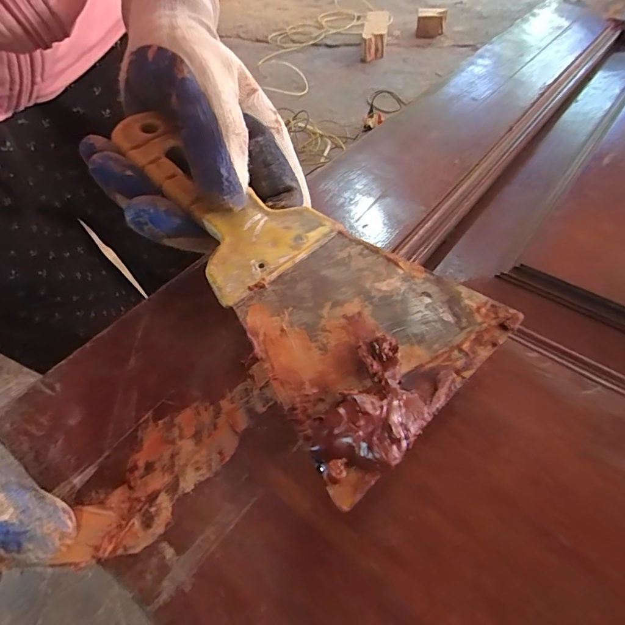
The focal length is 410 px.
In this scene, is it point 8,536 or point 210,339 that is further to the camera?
point 210,339

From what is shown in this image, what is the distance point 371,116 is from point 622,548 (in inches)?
72.02

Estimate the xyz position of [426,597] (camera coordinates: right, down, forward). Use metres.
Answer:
(0.035, 0.087, 0.125)

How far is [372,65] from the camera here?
7.483 ft

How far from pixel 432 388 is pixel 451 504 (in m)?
0.041

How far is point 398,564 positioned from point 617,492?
0.264 feet

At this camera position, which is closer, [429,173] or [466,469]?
[466,469]

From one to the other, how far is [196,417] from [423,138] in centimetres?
24.9

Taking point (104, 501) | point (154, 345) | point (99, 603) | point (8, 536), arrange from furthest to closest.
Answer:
1. point (99, 603)
2. point (154, 345)
3. point (104, 501)
4. point (8, 536)

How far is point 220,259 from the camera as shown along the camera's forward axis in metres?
0.165

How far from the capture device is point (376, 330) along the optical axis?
0.151 metres

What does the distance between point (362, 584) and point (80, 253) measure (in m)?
0.468

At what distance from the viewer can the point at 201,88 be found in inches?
6.56

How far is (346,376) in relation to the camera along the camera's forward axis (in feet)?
0.462

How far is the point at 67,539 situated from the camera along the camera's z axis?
0.131 m

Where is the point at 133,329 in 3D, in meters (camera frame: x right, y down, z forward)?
(-0.083, 0.008, 0.190)

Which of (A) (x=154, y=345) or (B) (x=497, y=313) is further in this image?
(A) (x=154, y=345)

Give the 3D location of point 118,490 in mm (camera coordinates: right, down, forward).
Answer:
(-70, 64, 147)

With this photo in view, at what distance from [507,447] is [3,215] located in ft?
1.435

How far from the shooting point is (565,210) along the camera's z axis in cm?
24.4

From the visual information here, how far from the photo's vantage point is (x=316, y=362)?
14.4 cm

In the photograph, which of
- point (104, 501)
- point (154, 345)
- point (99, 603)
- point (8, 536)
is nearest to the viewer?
point (8, 536)

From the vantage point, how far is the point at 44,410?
16.6 centimetres
